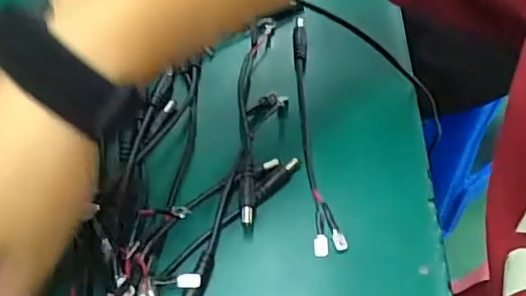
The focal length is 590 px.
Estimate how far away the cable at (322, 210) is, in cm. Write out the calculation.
Endpoints: (299, 13), (328, 255)
Actual span ≈ 14.3 cm
Span in pixels = √((328 − 299)² + (255 − 13)²) = 244 px
Depth = focal length × actual span ÷ span in pixels = 590 × 14.3 ÷ 244 = 34.6 cm
